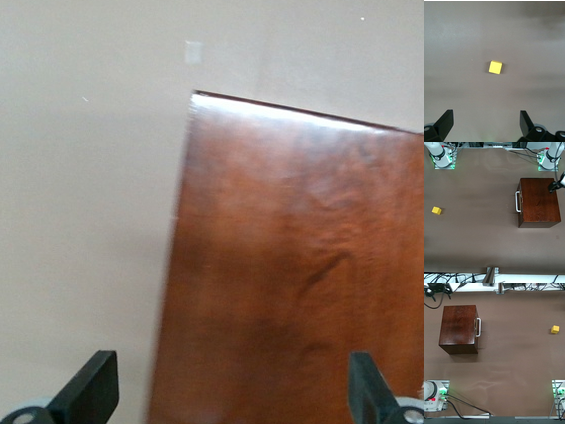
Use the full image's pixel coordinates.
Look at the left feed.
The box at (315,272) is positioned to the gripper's right.
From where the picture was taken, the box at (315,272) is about 35.2 cm away.
